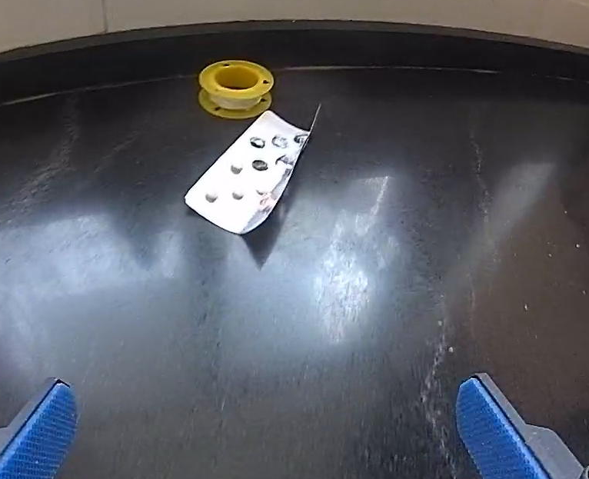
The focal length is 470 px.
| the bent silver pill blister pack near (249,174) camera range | 29.8 centimeters |
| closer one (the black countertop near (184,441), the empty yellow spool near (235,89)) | the black countertop |
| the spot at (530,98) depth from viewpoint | 45.0 centimeters |
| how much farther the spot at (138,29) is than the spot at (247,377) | 12.0 centimeters |
